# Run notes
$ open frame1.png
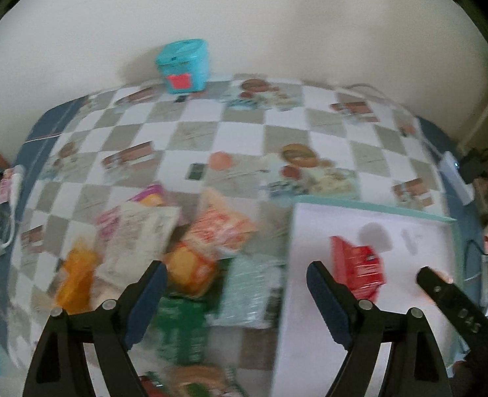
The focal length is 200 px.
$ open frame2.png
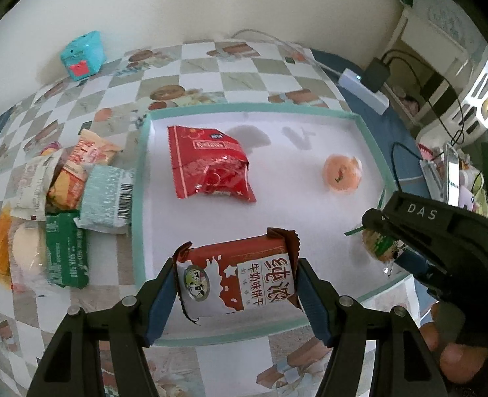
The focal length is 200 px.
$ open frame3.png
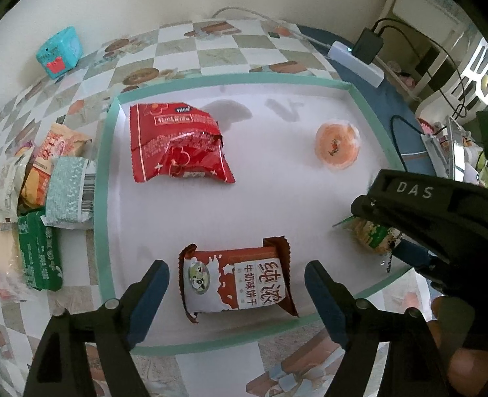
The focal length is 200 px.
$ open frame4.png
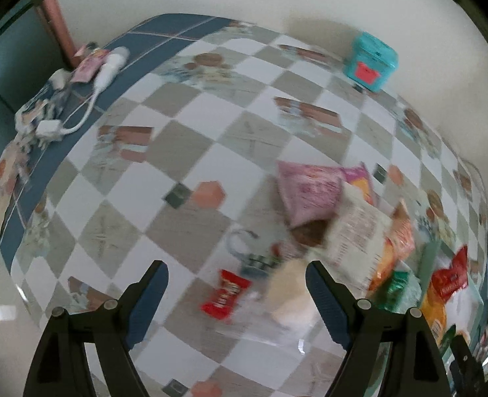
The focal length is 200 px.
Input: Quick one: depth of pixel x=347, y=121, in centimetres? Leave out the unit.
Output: 24
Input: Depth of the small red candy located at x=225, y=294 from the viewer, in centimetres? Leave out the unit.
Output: 15
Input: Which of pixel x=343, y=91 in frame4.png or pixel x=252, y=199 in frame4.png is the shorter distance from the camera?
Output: pixel x=252, y=199 in frame4.png
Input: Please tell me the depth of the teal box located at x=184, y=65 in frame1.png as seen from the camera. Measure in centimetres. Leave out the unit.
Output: 27
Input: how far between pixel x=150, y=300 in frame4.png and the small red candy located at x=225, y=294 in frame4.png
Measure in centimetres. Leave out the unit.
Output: 8
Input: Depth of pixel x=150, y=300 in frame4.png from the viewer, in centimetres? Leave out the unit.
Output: 8
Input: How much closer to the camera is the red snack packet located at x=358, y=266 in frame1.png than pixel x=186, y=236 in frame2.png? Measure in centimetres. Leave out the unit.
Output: 3
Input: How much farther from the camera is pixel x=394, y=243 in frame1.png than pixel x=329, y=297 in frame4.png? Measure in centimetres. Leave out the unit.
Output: 12
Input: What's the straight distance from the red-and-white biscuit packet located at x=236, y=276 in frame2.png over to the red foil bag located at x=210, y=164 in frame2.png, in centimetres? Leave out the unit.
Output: 9
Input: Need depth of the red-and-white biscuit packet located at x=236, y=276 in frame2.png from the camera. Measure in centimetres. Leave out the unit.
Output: 10
